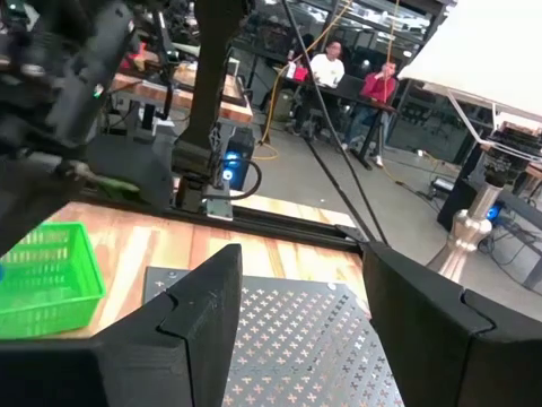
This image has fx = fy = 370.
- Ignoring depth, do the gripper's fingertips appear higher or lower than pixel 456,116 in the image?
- lower
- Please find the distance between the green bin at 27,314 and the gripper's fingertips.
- 361 mm
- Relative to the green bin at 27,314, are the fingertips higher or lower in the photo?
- higher
